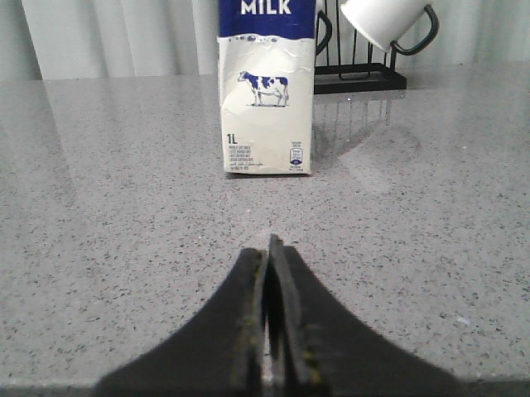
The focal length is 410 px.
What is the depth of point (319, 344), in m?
0.068
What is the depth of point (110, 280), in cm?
23.3
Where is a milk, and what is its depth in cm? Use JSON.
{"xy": [266, 40], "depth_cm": 29.6}
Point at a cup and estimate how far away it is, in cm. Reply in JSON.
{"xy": [382, 21], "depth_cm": 51.9}
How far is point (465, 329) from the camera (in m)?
0.191
